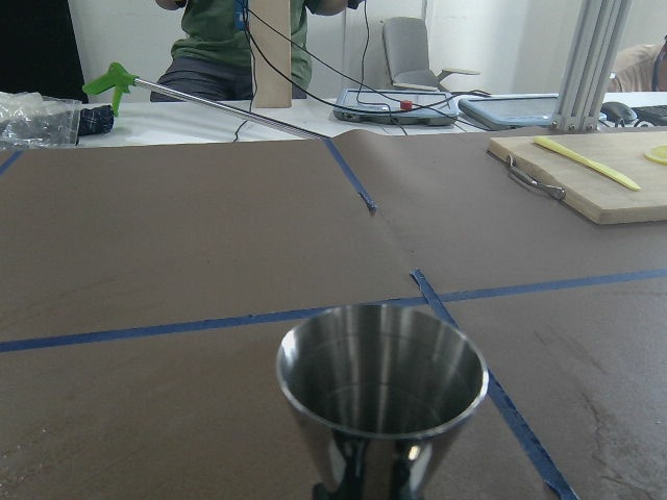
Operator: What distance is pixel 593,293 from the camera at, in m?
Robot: Depth: 0.377 m.
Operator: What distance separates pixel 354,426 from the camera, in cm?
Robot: Looks like 19.2 cm.
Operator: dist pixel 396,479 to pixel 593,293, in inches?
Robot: About 11.6 in, straight-line.
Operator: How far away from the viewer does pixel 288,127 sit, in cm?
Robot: Approximately 97.0 cm.
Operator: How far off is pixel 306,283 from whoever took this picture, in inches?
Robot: 14.8 in.
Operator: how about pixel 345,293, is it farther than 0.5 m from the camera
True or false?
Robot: False.
